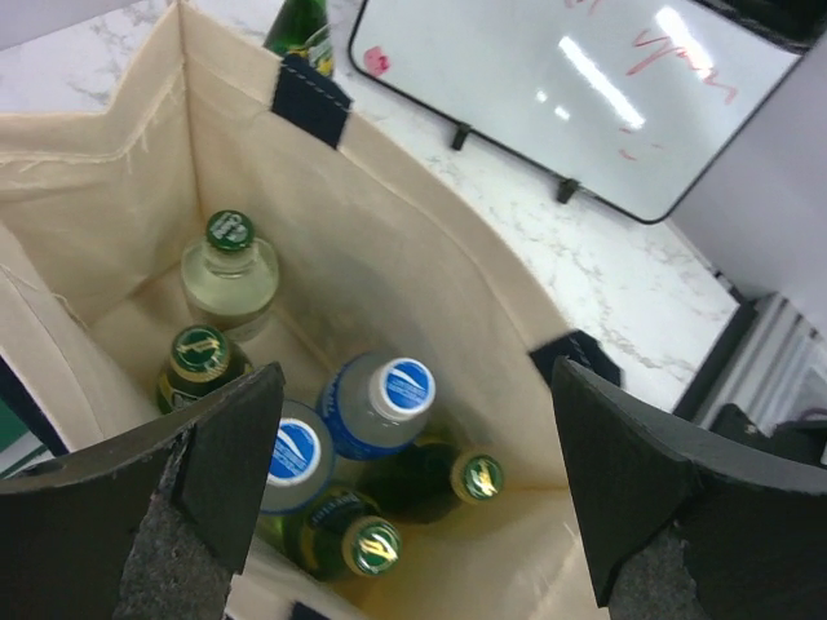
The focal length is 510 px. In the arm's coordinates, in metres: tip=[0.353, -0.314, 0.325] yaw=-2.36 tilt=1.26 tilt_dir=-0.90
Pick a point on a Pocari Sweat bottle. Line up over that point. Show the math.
Pocari Sweat bottle: at (375, 406)
Spot straight below the gripper: (332, 438)
Gap right in the picture ≈ 0.015 m
Gap up in the picture ≈ 0.012 m
Picture right, in the arm's axes = (cos(yaw), sin(yaw)) = (cos(-2.36), sin(-2.36)) = (-0.710, -0.704)
Picture up, in the arm's axes = (-sin(yaw), cos(yaw)) = (0.704, -0.710)
Move = gap right × picture right + gap up × picture up = 0.015 × (-0.710, -0.704) + 0.012 × (0.704, -0.710) = (-0.002, -0.019) m
Target = tip + move = (0.353, -0.314) + (-0.002, -0.019) = (0.351, -0.333) m
Length of the move = √((-0.002)² + (-0.019)²) = 0.019 m
Already lined up (within 0.02 m)? 0.019 < 0.02, so yes
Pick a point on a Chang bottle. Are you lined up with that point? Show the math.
Chang bottle: at (230, 265)
Spot straight below the gripper: (332, 438)
Gap right in the picture ≈ -0.068 m
Gap up in the picture ≈ 0.101 m
Picture right, in the arm's axes = (cos(yaw), sin(yaw)) = (cos(-2.36), sin(-2.36)) = (-0.710, -0.704)
Picture up, in the arm's axes = (-sin(yaw), cos(yaw)) = (0.704, -0.710)
Move = gap right × picture right + gap up × picture up = -0.068 × (-0.710, -0.704) + 0.101 × (0.704, -0.710) = (0.119, -0.024) m
Target = tip + move = (0.353, -0.314) + (0.119, -0.024) = (0.472, -0.338) m
Length of the move = √(0.119² + (-0.024)²) = 0.121 m
Lined up (within 0.02 m)? 0.121 ≥ 0.02, so no
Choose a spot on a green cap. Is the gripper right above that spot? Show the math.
Green cap: at (230, 233)
Spot straight below the gripper: (332, 438)
Gap right in the picture ≈ -0.069 m
Gap up in the picture ≈ 0.112 m
Picture right, in the arm's axes = (cos(yaw), sin(yaw)) = (cos(-2.36), sin(-2.36)) = (-0.710, -0.704)
Picture up, in the arm's axes = (-sin(yaw), cos(yaw)) = (0.704, -0.710)
Move = gap right × picture right + gap up × picture up = -0.069 × (-0.710, -0.704) + 0.112 × (0.704, -0.710) = (0.128, -0.031) m
Target = tip + move = (0.353, -0.314) + (0.128, -0.031) = (0.481, -0.345) m
Length of the move = √(0.128² + (-0.031)²) = 0.132 m
Lined up (within 0.02 m)? 0.132 ≥ 0.02, so no
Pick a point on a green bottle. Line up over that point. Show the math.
Green bottle: at (300, 31)
Spot straight below the gripper: (332, 438)
Gap right in the picture ≈ -0.042 m
Gap up in the picture ≈ 0.311 m
Picture right, in the arm's axes = (cos(yaw), sin(yaw)) = (cos(-2.36), sin(-2.36)) = (-0.710, -0.704)
Picture up, in the arm's axes = (-sin(yaw), cos(yaw)) = (0.704, -0.710)
Move = gap right × picture right + gap up × picture up = -0.042 × (-0.710, -0.704) + 0.311 × (0.704, -0.710) = (0.249, -0.191) m
Target = tip + move = (0.353, -0.314) + (0.249, -0.191) = (0.602, -0.505) m
Length of the move = √(0.249² + (-0.191)²) = 0.314 m
Already lined up (within 0.02 m)? 0.314 ≥ 0.02, so no
